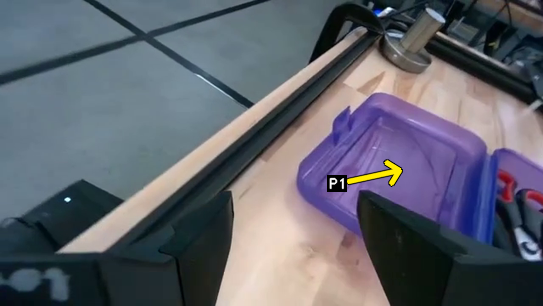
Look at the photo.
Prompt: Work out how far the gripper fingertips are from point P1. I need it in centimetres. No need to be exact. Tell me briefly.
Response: The separation between the fingertips and point P1 measures 22 cm.

